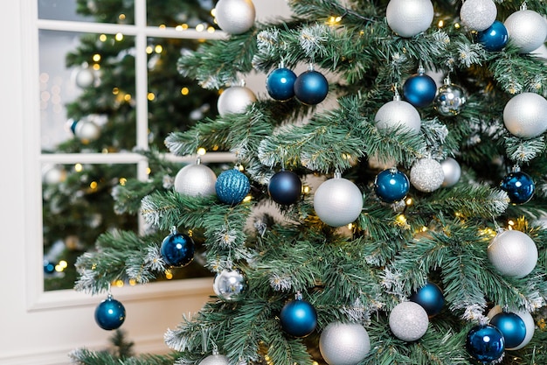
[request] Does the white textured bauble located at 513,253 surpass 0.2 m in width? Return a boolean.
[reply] False
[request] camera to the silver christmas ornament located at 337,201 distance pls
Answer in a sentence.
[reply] From where the picture was taken, the silver christmas ornament located at 337,201 is about 1.37 m away.
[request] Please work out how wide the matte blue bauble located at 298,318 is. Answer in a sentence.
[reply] The true width of the matte blue bauble located at 298,318 is 0.06 m.
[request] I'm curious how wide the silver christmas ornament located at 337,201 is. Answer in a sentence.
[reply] The true width of the silver christmas ornament located at 337,201 is 0.08 m.
